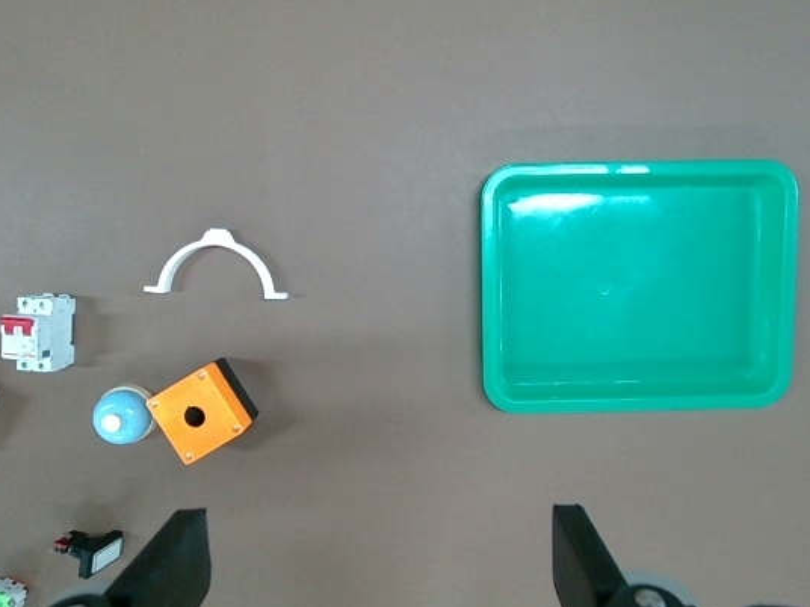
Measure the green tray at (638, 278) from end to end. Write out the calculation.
Real size: about 32.7 cm
Edges: (483, 288), (794, 284)
Size in pixels = sqrt((794 - 483)^2 + (288 - 284)^2) = 311 px
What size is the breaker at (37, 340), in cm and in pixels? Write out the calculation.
Real size: about 7.6 cm
Edges: (37, 296), (37, 370)
Size in pixels = 370 - 296 = 74 px
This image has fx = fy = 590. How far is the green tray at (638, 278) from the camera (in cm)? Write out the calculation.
Depth = focal length * real size / size in pixels = 590 * 32.7 / 311 = 62.0 cm
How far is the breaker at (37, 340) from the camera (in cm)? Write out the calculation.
Depth = focal length * real size / size in pixels = 590 * 7.6 / 74 = 60.6 cm
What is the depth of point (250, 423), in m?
0.61
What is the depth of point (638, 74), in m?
0.62
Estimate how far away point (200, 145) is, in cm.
62.6
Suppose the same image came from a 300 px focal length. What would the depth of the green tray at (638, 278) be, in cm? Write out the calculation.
Depth = focal length * real size / size in pixels = 300 * 32.7 / 311 = 31.5 cm
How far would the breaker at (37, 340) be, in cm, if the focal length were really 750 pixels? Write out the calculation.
Depth = focal length * real size / size in pixels = 750 * 7.6 / 74 = 77.0 cm
